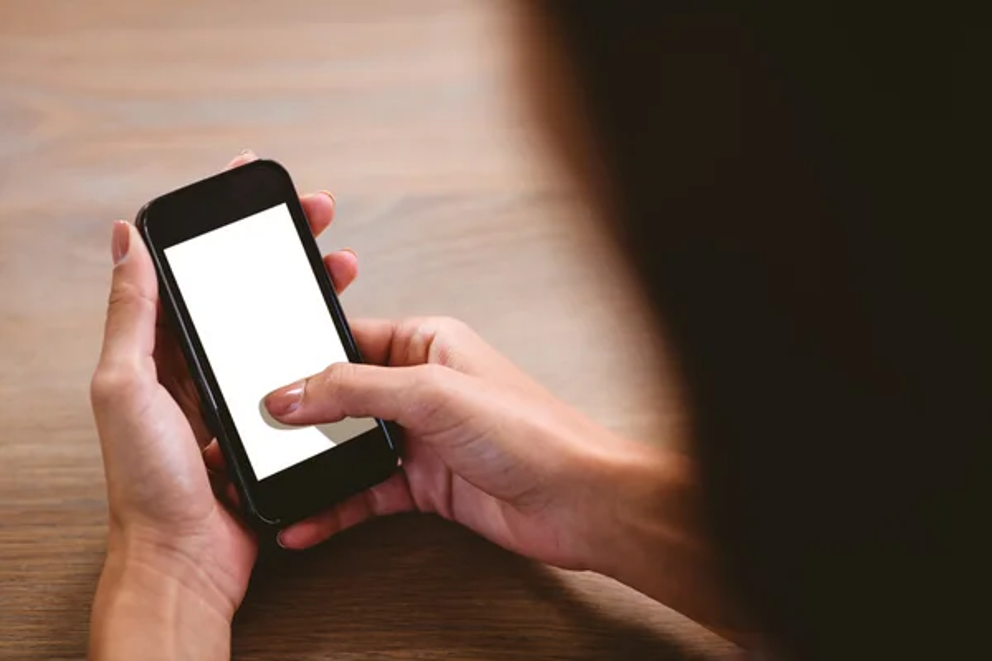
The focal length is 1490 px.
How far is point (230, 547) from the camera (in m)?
0.507
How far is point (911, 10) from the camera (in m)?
0.300
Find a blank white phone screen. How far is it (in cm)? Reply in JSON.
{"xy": [262, 331], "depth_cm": 51.8}
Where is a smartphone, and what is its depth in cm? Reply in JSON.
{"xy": [262, 336], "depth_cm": 51.8}
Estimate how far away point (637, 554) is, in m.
0.500
